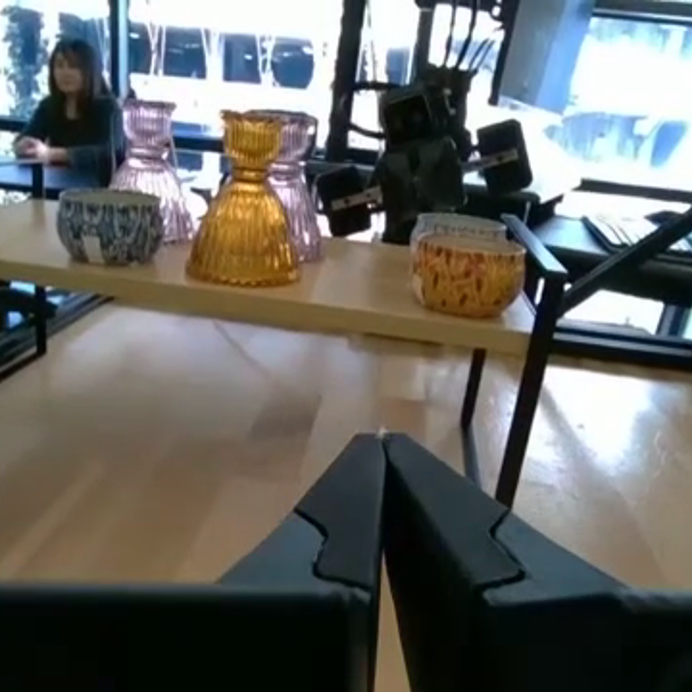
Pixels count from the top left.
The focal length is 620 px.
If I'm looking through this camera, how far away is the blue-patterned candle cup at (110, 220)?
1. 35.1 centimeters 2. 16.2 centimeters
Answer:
1
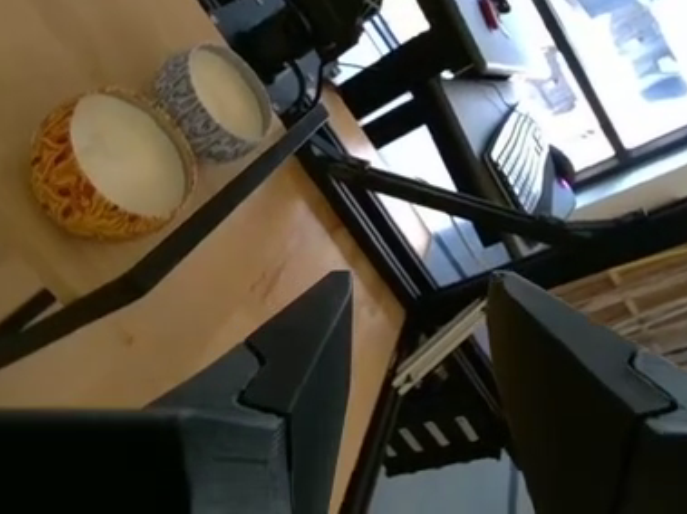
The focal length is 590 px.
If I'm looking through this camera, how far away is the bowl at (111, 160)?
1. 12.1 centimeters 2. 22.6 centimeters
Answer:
2
